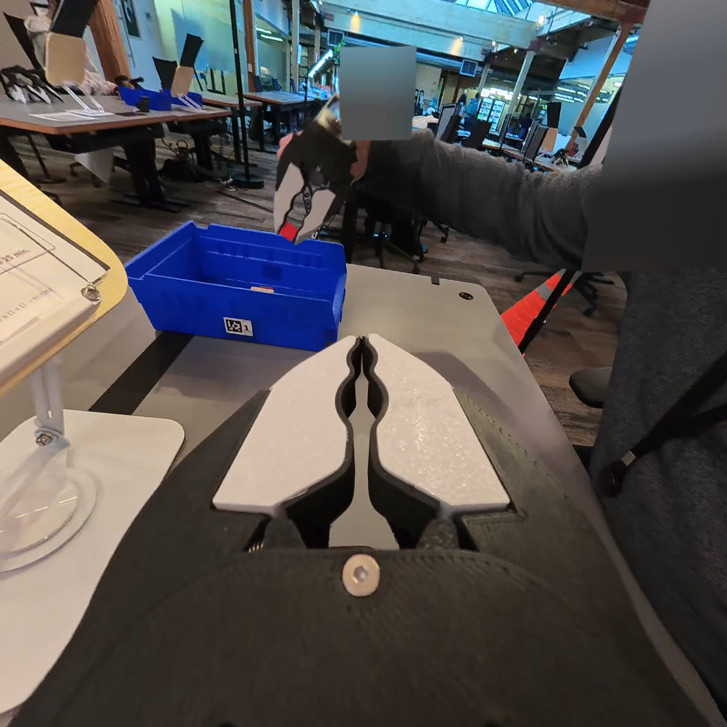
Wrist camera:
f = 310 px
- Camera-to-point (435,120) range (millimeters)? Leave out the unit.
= 2665
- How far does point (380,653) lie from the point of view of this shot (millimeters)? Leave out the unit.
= 41
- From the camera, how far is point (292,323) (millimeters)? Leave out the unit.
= 447
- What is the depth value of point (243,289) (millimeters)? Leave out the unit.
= 408
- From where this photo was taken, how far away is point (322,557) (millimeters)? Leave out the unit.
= 51
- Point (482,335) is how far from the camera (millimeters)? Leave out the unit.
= 602
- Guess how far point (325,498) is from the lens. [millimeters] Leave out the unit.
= 68
